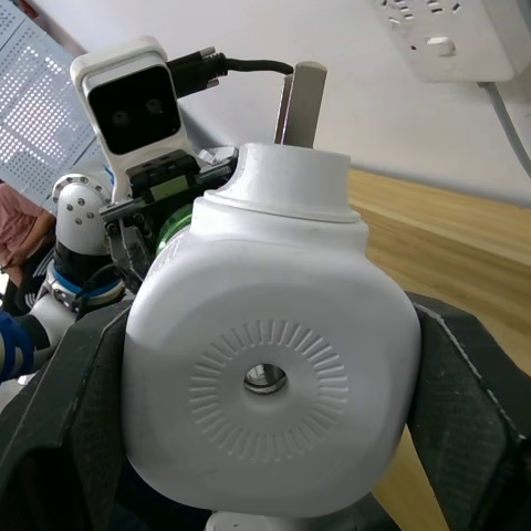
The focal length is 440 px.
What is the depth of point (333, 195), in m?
0.08
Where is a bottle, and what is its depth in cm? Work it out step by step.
Pixel: (272, 343)
Endpoints: (130, 314), (419, 347)
Size in the image = √((419 − 130)² + (347 − 314)²) = 291 px
True size ≈ 5.4 cm
Distance from the camera = focal length × true size / size in the image = 440 × 5.4 / 291 = 8.2 cm
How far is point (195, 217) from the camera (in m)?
0.09
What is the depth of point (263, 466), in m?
0.08
